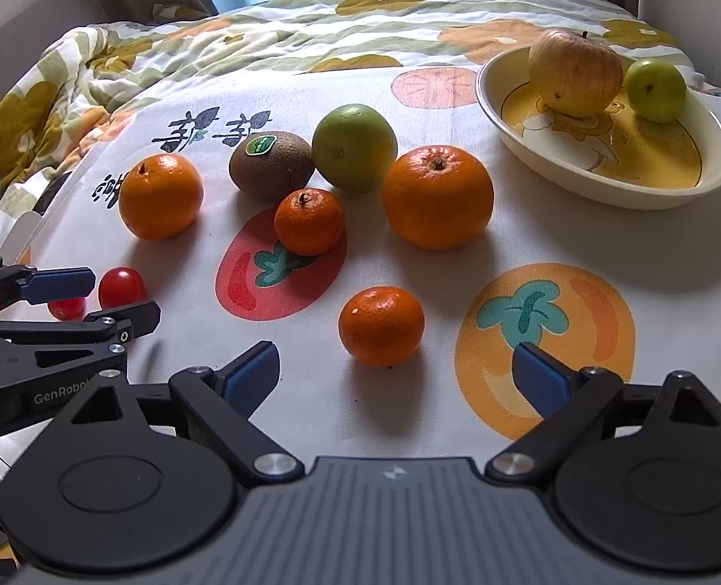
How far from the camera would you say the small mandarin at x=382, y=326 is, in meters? 0.168
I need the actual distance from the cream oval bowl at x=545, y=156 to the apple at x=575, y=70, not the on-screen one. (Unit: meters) 0.086
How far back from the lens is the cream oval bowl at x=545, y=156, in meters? 0.194
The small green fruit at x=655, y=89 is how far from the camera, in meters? 0.212
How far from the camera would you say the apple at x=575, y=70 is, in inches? 8.4
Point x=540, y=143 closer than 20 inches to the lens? Yes
